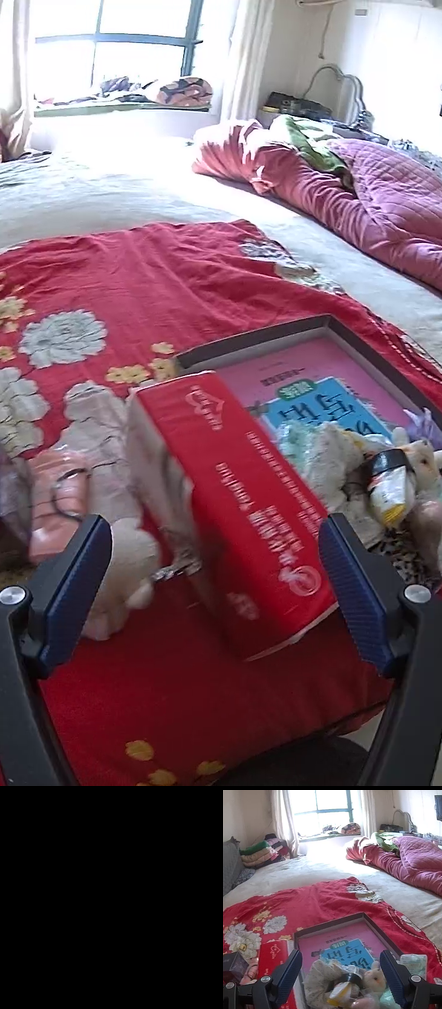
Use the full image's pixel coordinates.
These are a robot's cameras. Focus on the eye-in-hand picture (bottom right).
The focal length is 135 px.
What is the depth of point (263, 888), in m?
0.817
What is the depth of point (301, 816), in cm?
260.5
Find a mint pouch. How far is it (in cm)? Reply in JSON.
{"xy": [389, 1001], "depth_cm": 17.7}
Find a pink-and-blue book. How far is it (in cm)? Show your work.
Location: (342, 952)
Edges: (329, 947), (372, 956)
Size in the image = √((372 − 329)² + (956 − 947)²) = 44 px
Physical size ≈ 11.3 cm
Depth = focal length × physical size / size in the image = 135 × 11.3 / 44 = 34.7 cm
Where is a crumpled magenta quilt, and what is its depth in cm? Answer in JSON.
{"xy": [432, 876], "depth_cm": 53.9}
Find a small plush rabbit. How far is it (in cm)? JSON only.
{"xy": [375, 979], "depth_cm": 22.7}
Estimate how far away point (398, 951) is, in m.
0.287
